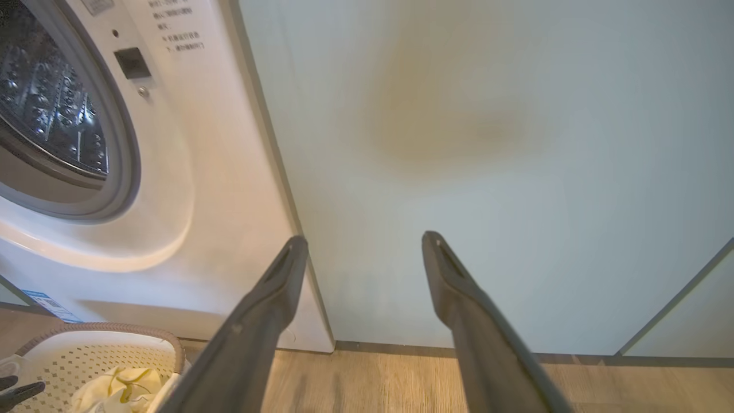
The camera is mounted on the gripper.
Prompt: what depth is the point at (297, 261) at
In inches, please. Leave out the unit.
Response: 3.7

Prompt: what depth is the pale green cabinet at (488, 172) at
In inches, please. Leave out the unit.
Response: 8.9

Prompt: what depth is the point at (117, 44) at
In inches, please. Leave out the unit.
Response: 8.0

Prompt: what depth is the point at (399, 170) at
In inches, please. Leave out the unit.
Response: 9.2

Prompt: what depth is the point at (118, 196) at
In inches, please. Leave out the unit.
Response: 12.3

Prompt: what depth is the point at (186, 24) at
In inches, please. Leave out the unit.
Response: 6.9

